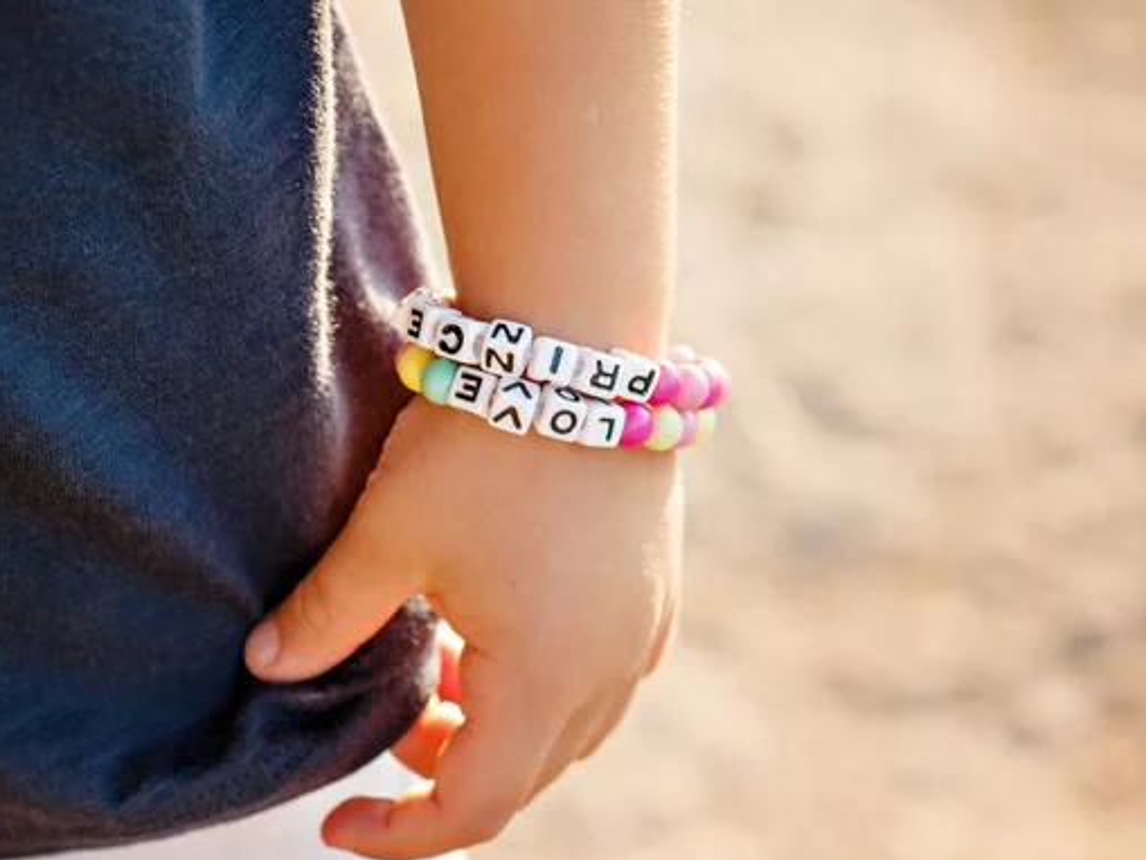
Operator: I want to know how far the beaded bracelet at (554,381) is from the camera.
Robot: 41.1 cm
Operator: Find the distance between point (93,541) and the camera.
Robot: 40.8 cm
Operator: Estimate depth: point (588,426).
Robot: 41.4 cm
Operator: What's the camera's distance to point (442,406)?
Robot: 42.1 cm
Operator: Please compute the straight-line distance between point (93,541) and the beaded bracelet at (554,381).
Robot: 7.4 cm
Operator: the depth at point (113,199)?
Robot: 38.6 cm
